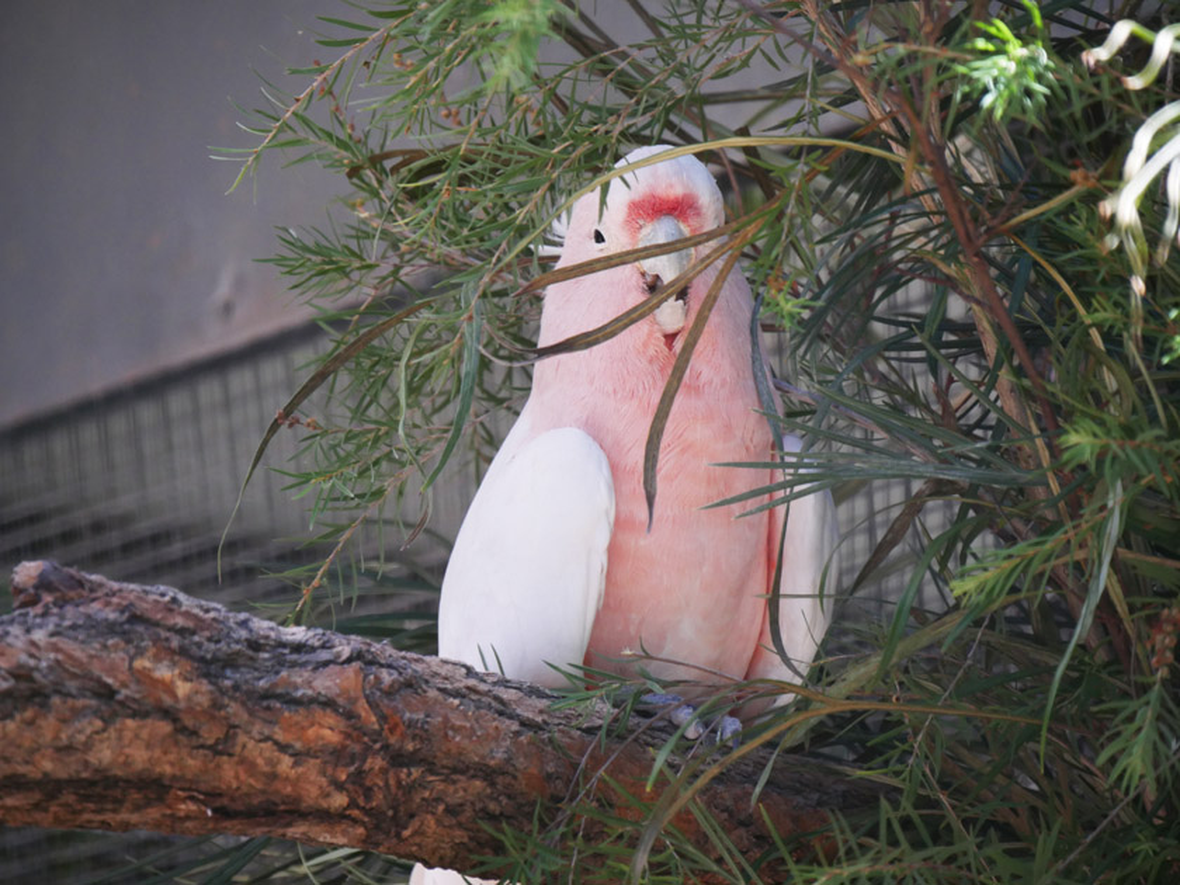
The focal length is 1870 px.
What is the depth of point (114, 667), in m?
0.615
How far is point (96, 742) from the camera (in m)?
0.613
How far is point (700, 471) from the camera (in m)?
0.841
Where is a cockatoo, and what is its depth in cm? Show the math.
Pixel: (590, 495)
Edges: (624, 672), (662, 145)
Size in the image = √((662 − 624)² + (672 − 145)²) = 528 px
True size ≈ 24.0 cm
Distance from the camera = focal length × true size / size in the image = 1870 × 24.0 / 528 = 85.0 cm
